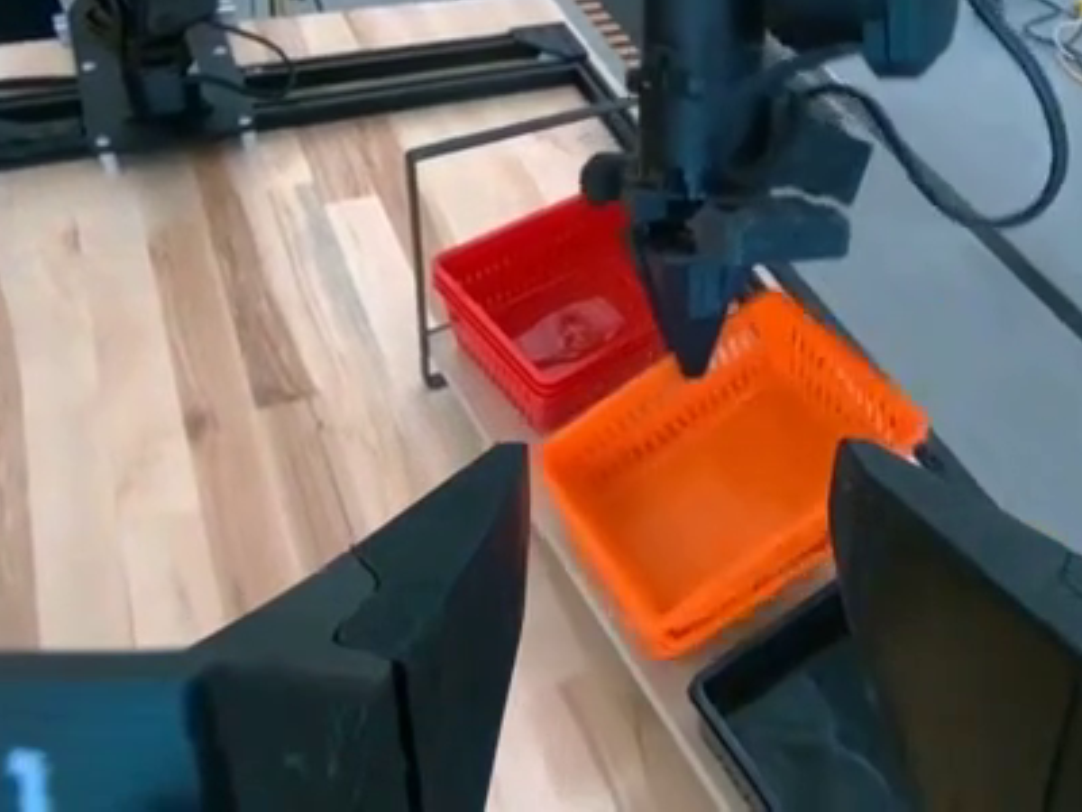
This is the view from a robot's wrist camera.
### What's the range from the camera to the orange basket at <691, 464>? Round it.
It's about 49 centimetres away.

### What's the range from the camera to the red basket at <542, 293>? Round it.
It's about 58 centimetres away.

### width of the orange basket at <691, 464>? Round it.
Just about 18 centimetres.

